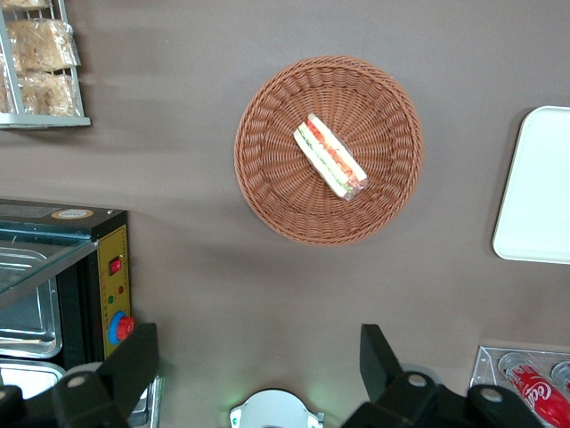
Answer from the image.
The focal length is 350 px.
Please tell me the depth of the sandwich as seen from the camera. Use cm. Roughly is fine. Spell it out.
fifty centimetres
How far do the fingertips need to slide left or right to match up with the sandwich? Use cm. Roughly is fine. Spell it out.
right by eight centimetres
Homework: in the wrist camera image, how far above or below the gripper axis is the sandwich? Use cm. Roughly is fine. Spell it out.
up by eight centimetres
